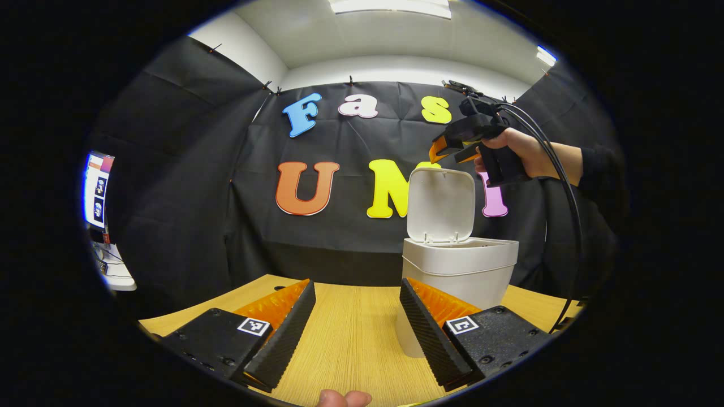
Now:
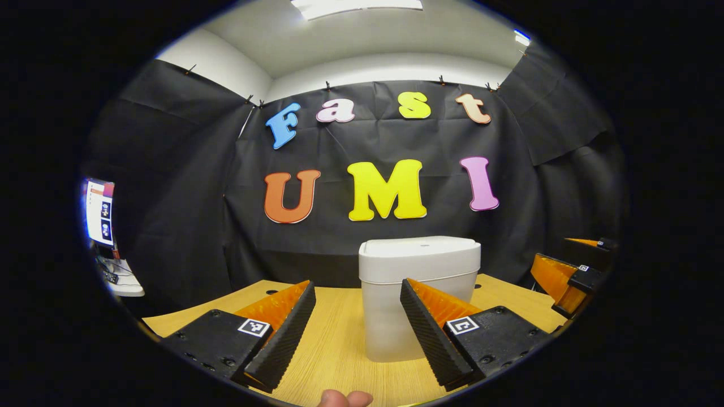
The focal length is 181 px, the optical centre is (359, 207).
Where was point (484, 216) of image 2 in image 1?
[493, 222]
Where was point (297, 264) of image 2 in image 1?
[307, 259]
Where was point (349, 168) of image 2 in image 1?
[371, 164]
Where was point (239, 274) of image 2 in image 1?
[240, 267]
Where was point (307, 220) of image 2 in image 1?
[323, 213]
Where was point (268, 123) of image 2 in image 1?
[285, 110]
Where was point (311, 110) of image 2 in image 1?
[332, 102]
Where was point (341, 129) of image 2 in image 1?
[364, 124]
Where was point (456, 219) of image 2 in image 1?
hidden
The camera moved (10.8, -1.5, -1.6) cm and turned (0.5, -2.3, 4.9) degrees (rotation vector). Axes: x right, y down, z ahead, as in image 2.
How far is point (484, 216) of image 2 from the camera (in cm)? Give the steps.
Same point in image 1: (493, 222)
Lens distortion: too large to triangulate
Depth ≈ 69.0 cm
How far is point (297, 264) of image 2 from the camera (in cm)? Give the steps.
Same point in image 1: (307, 259)
Lens distortion: too large to triangulate
Depth ≈ 74.0 cm
